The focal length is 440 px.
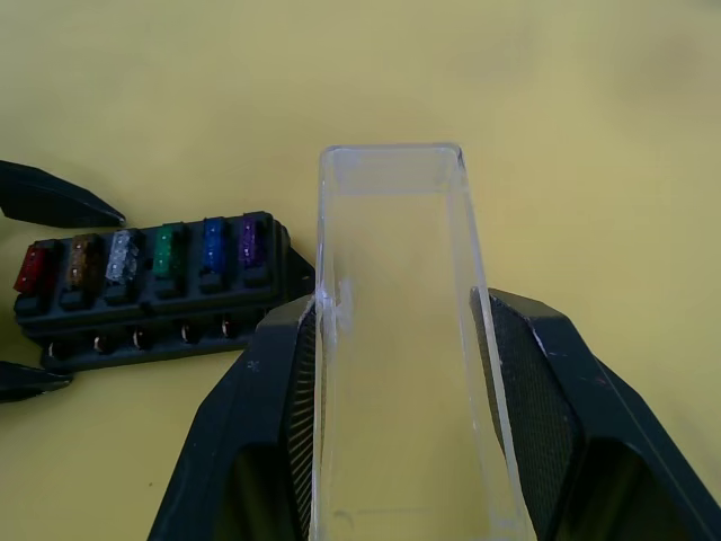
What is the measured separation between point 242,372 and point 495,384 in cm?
4.5

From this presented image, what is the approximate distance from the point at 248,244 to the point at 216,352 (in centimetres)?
4.2

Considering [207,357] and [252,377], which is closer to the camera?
[252,377]

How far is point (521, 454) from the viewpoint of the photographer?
72mm

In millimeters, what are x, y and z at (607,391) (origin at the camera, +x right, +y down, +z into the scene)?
(34, 17, 62)

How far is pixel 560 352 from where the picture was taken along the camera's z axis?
0.219ft

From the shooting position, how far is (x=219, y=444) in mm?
59

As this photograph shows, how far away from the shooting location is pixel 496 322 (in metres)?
0.086

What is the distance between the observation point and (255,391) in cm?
6.4

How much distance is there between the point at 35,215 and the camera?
0.613 feet

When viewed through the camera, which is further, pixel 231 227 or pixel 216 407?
pixel 231 227

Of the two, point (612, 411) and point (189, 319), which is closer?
point (612, 411)

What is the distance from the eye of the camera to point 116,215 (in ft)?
0.620

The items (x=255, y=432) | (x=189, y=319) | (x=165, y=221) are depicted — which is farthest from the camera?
(x=165, y=221)

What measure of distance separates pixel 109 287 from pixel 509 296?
12.9 cm

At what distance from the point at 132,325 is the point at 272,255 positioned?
0.054m

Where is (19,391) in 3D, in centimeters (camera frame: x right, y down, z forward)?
(-11.0, 3.9, 14.3)

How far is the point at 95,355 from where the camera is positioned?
15.6cm

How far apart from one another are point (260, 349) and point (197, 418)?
0.045ft

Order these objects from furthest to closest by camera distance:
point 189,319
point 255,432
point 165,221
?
1. point 165,221
2. point 189,319
3. point 255,432

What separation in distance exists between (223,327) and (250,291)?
1.9 centimetres

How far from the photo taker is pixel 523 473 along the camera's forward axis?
0.072 metres

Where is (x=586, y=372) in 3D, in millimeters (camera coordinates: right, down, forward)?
(32, 15, 64)
